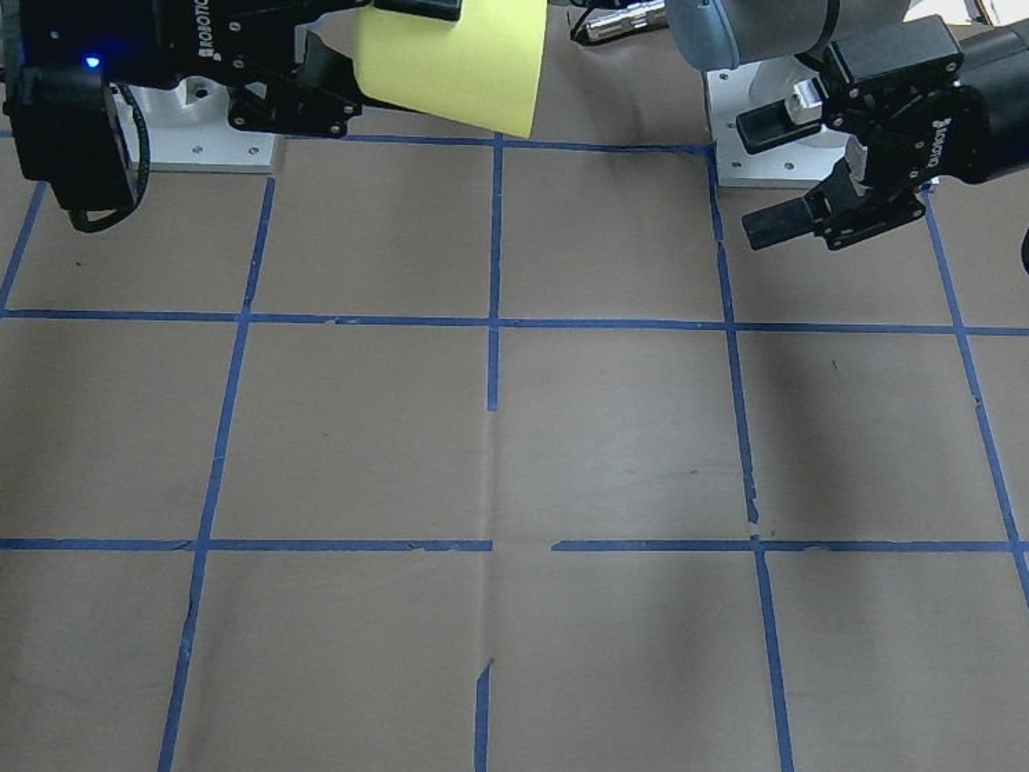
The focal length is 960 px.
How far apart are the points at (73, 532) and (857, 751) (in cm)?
68.8
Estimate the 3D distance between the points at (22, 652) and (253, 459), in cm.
23.9
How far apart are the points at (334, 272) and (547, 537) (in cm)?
36.2
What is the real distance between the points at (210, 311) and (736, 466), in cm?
53.8
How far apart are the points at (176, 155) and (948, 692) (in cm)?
93.3
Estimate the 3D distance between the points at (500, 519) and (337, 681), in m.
0.193
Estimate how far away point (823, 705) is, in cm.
79.7
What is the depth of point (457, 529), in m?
0.859
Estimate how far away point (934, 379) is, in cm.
96.0
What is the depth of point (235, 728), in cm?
76.6
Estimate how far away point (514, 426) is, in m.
0.912
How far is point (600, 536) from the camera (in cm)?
86.3
